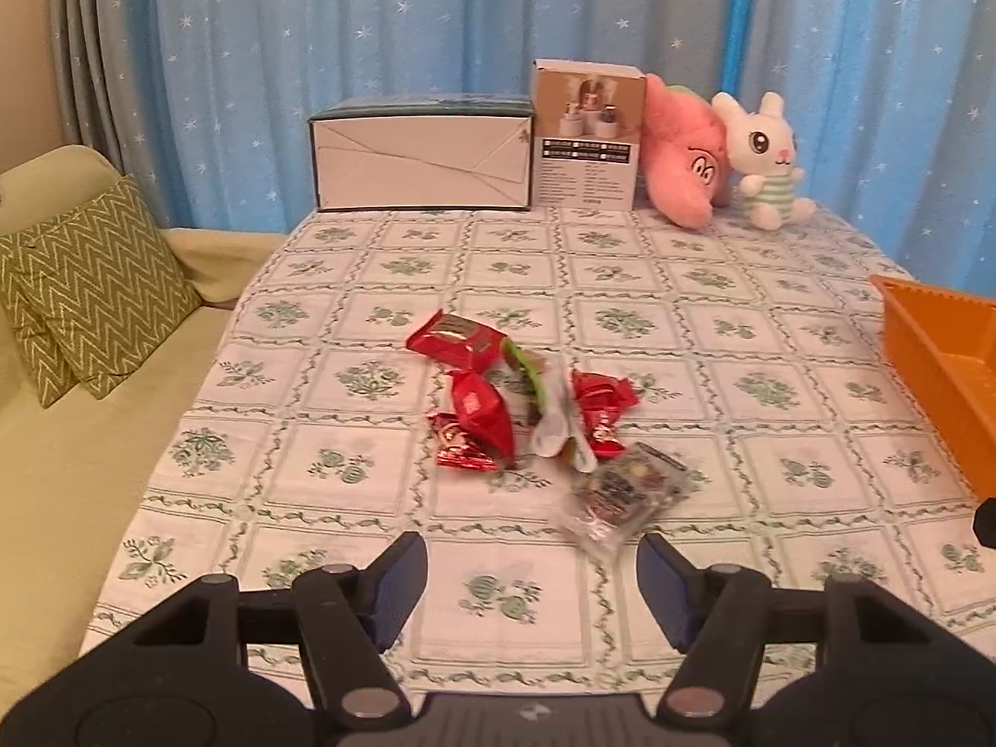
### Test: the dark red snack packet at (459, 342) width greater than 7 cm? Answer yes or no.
no

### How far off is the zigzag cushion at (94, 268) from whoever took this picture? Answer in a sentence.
The estimated depth of the zigzag cushion at (94, 268) from the camera is 82.7 cm.

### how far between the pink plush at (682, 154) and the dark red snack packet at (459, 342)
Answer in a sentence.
Measured point to point, the pink plush at (682, 154) and the dark red snack packet at (459, 342) are 44.5 cm apart.

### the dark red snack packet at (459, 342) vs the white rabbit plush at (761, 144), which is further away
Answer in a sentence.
Between the dark red snack packet at (459, 342) and the white rabbit plush at (761, 144), the object deeper in the scene is the white rabbit plush.

